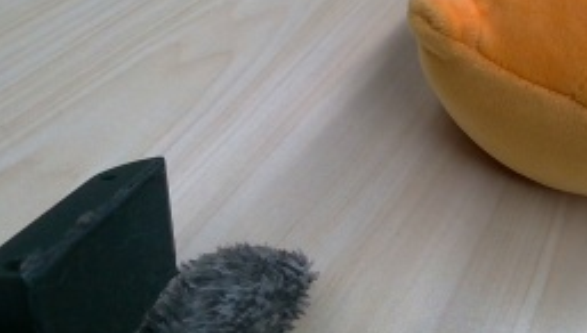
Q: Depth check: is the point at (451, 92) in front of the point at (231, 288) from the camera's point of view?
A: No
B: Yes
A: A
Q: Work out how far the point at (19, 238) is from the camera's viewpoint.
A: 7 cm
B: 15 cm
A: A
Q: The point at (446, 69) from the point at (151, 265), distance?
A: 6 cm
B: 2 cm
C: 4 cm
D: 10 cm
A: D
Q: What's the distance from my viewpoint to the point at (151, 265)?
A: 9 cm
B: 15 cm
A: A
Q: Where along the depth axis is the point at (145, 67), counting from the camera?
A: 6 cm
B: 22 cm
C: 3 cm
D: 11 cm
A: B
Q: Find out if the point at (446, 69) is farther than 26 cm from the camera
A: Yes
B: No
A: B
